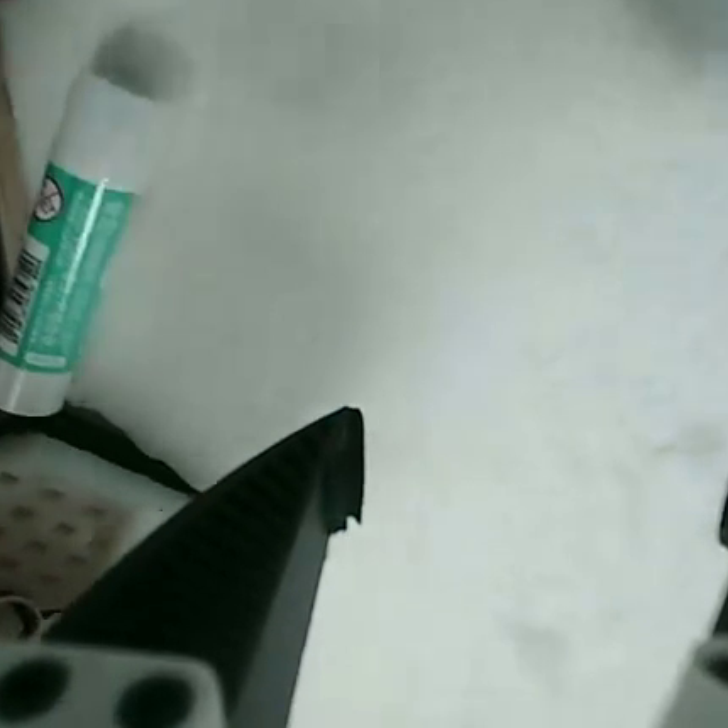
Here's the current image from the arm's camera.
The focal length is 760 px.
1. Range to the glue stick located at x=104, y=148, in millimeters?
Close to 162mm.
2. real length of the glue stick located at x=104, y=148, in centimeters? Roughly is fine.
Estimated 9cm.
